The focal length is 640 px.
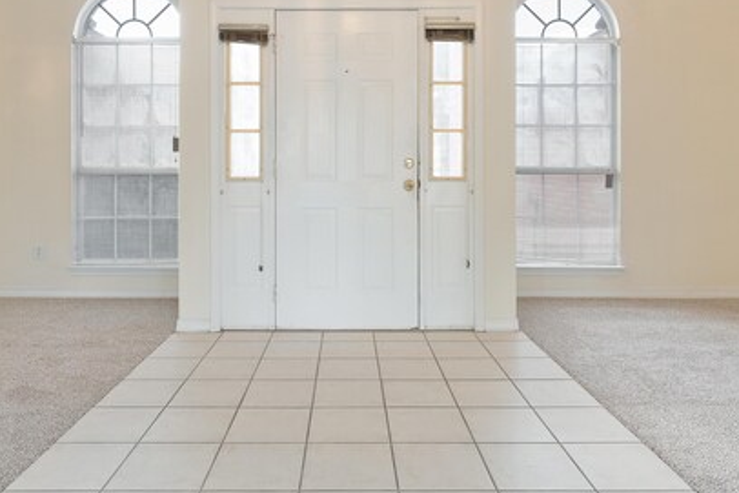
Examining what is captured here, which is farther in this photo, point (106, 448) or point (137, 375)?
point (137, 375)

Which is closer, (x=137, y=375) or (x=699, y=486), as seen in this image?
(x=699, y=486)

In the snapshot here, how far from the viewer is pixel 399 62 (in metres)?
4.18

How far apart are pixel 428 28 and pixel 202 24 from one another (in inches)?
58.5

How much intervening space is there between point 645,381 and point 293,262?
85.6 inches

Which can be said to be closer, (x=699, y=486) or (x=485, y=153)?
(x=699, y=486)

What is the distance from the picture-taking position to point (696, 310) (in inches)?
198

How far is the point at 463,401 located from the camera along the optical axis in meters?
3.01

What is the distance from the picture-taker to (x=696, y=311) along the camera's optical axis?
16.3 feet

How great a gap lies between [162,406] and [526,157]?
3.71 metres

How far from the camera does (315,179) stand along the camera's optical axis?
13.9 ft

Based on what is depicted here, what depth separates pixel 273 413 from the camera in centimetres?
283

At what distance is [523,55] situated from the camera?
536 cm

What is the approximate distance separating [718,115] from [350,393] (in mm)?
4117

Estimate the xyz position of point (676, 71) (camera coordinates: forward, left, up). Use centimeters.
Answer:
(530, -253, 145)

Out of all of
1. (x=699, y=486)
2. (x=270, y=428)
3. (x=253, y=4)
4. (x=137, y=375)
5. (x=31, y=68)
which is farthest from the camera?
(x=31, y=68)

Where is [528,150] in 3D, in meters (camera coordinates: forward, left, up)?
(5.46, -1.34, 0.82)

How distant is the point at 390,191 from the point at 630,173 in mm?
2316

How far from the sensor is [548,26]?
537 centimetres

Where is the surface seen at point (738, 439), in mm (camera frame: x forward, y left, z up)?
(2635, -1430, -741)

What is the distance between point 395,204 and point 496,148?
751 mm

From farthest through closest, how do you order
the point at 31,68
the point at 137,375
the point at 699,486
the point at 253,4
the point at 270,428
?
the point at 31,68 > the point at 253,4 > the point at 137,375 > the point at 270,428 > the point at 699,486

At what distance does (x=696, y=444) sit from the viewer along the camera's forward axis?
2.58 metres
